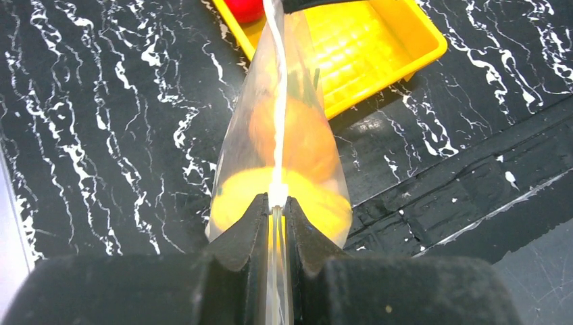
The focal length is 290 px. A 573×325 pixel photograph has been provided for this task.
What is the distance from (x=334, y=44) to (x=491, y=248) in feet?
1.224

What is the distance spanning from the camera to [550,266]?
0.384 metres

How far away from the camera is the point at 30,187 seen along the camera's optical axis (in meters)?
0.421

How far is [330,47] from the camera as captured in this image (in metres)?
0.465

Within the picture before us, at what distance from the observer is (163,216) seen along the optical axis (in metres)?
0.409

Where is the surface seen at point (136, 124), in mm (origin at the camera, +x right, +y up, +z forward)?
(-220, 61, 441)

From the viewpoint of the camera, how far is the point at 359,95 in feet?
1.300

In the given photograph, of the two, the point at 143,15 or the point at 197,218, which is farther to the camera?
the point at 143,15

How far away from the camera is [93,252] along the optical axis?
39.9cm

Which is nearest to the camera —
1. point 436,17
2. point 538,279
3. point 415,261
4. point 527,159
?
point 415,261

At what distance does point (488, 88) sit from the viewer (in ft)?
1.469

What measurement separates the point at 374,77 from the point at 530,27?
279mm

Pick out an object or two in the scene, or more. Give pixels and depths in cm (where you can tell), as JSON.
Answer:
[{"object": "bag", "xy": [280, 156], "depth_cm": 13.4}, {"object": "zipper", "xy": [277, 101]}]

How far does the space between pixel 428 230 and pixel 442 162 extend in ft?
0.334

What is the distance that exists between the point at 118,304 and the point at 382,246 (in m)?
0.410

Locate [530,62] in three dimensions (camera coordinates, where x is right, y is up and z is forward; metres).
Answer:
(0.394, 0.163, 0.457)

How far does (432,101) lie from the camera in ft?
1.457

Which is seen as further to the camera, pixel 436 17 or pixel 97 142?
pixel 436 17
